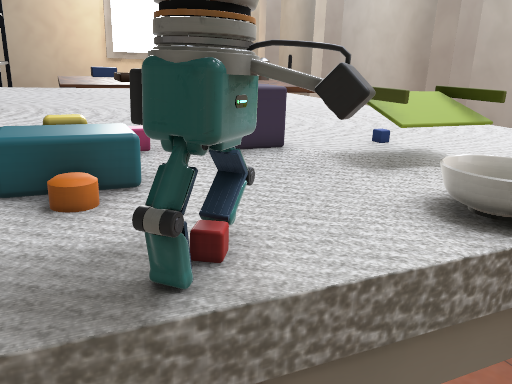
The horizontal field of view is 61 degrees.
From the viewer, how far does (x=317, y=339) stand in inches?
11.15

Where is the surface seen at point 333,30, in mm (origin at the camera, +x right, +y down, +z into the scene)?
(909, -1894, 5046)

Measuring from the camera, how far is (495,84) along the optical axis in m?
4.052

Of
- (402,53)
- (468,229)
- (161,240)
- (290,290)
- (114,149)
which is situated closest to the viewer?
(161,240)

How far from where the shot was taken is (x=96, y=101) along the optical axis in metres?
1.374

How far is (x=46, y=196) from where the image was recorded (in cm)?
43.1

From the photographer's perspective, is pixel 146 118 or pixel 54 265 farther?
pixel 54 265

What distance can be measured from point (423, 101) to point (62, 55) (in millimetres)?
6947

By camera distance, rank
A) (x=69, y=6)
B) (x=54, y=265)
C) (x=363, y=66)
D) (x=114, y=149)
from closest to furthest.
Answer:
(x=54, y=265), (x=114, y=149), (x=363, y=66), (x=69, y=6)

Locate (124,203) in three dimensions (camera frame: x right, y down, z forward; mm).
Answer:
(-128, 11, 418)

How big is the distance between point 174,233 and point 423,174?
1.412ft

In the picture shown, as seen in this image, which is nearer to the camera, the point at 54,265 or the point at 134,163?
the point at 54,265

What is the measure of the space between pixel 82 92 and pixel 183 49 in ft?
5.339

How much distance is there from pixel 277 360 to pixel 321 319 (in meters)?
0.038

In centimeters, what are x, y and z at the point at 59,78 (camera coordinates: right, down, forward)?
(-160.0, -92.4, 350.4)

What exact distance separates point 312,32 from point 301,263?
703.9 cm

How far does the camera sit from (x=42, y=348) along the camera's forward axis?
20.9 centimetres

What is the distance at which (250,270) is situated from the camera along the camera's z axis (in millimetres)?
292

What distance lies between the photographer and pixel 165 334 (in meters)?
0.234

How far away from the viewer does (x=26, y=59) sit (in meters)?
6.353

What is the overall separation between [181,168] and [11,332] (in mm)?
122

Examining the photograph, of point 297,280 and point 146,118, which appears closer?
point 146,118

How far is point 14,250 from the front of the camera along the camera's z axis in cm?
31.0
